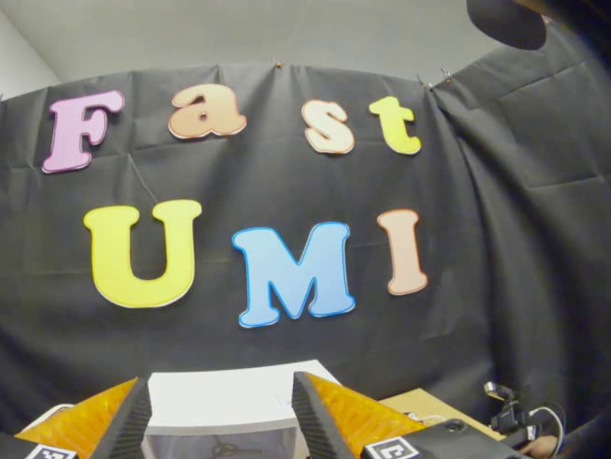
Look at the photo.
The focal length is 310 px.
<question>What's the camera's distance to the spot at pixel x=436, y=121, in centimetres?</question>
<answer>121.0</answer>
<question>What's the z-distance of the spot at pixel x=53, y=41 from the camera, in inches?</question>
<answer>51.0</answer>
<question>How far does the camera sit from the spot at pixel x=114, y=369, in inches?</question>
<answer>24.7</answer>
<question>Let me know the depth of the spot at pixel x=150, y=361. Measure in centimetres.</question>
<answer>67.6</answer>
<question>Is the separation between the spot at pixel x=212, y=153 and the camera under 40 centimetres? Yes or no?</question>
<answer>No</answer>
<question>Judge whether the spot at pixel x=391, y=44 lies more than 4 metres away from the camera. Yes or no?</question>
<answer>No</answer>
